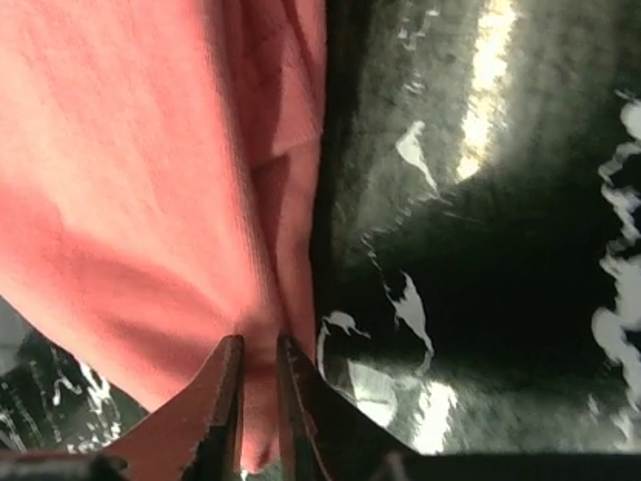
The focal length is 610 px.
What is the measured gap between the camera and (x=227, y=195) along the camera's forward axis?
11.6 cm

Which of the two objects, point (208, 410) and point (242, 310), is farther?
point (242, 310)

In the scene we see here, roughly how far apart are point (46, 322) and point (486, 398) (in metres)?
0.122

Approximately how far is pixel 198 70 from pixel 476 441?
93mm

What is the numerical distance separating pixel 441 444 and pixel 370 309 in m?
0.035

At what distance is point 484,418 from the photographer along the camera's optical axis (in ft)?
0.407

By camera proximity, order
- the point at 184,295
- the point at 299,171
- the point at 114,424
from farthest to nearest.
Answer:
the point at 114,424 > the point at 184,295 > the point at 299,171

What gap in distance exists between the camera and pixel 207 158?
11.4cm

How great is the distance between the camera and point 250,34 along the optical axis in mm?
107

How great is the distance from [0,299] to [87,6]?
0.773 feet

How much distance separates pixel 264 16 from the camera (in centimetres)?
10.5

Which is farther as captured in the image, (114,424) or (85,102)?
(114,424)

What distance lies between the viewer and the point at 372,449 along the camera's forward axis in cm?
8.0

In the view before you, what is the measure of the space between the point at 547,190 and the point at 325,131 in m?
0.043

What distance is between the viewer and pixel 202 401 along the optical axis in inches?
3.89

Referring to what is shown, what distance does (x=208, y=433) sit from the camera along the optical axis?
8.5cm

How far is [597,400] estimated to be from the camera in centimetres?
10.6

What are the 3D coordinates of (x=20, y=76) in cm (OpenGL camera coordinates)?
(-6.6, 3.6, -12.9)

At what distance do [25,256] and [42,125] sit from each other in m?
0.043

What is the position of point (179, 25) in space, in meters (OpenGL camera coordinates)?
(-0.024, 0.036, -0.100)

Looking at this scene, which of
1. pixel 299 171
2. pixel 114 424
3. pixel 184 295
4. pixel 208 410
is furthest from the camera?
pixel 114 424

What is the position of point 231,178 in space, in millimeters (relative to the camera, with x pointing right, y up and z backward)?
(-17, 12, -113)

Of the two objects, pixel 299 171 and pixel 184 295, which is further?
pixel 184 295
